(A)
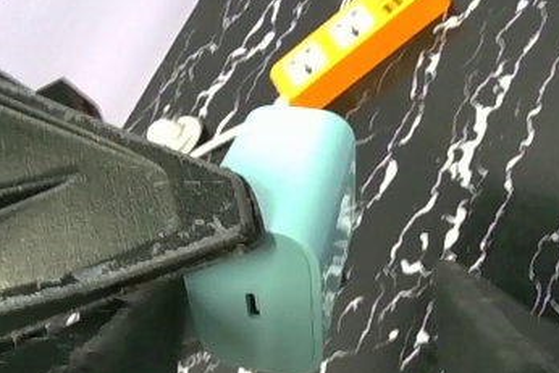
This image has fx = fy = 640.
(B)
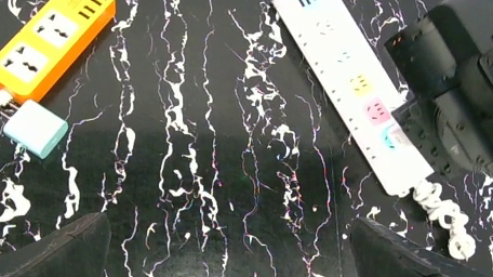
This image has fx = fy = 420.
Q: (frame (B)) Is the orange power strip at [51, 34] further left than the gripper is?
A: yes
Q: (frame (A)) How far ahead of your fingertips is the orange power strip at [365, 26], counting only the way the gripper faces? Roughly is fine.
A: ~36 centimeters
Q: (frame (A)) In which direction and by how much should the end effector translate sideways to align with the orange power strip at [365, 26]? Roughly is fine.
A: right 4 centimeters
